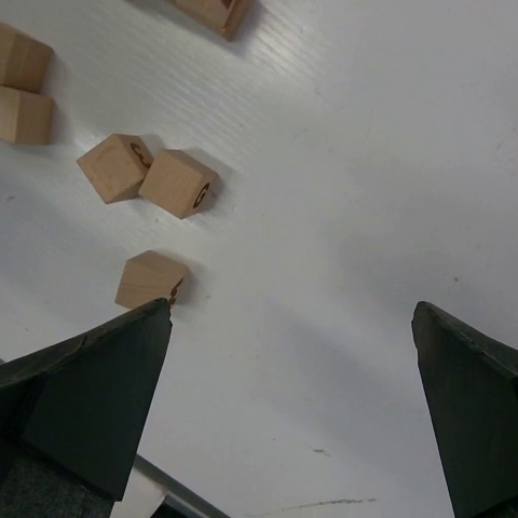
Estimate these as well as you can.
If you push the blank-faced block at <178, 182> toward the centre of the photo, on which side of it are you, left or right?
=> left
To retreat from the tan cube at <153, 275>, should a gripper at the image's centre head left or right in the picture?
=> right
